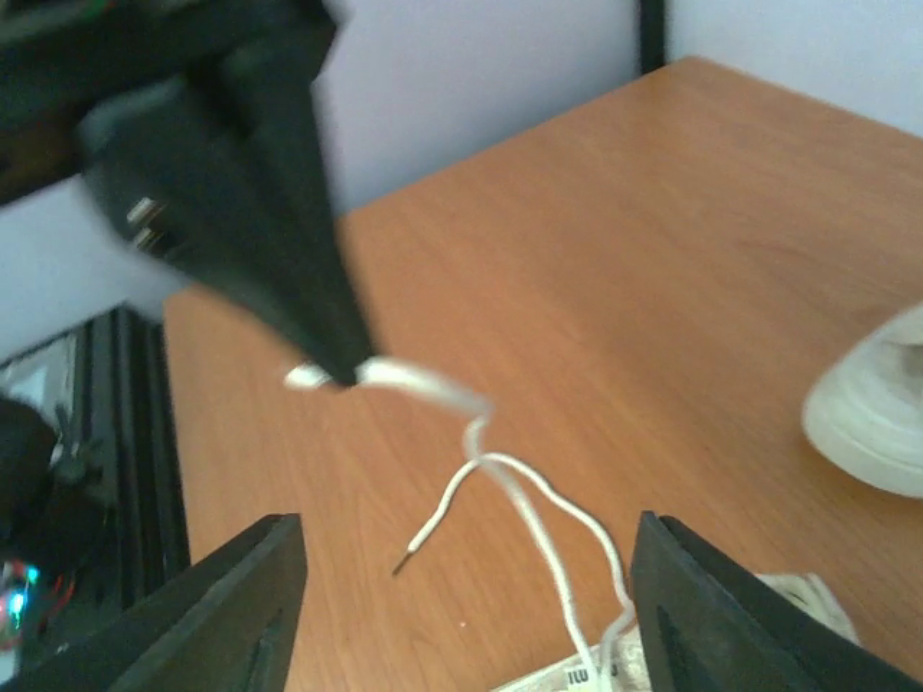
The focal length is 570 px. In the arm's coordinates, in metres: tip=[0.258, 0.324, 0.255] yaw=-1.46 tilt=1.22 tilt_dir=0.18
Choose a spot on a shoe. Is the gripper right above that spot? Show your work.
Shoe: at (863, 410)
Spot straight below the gripper: below the picture
Gap right in the picture ≈ 0.177 m
Gap up in the picture ≈ 0.143 m
Picture right, in the arm's axes = (cos(yaw), sin(yaw)) = (cos(-1.46), sin(-1.46)) = (0.111, -0.994)
Picture up, in the arm's axes = (-sin(yaw), cos(yaw)) = (0.994, 0.111)
Move = gap right * picture right + gap up * picture up = 0.177 * (0.111, -0.994) + 0.143 * (0.994, 0.111) = (0.162, -0.160) m
Goal = tip + move = (0.258, 0.324) + (0.162, -0.160) = (0.420, 0.164) m
Distance to move = sqrt(0.162^2 + (-0.160)^2) = 0.228 m
Lined up (within 0.02 m)? 0.228 >= 0.02, so no
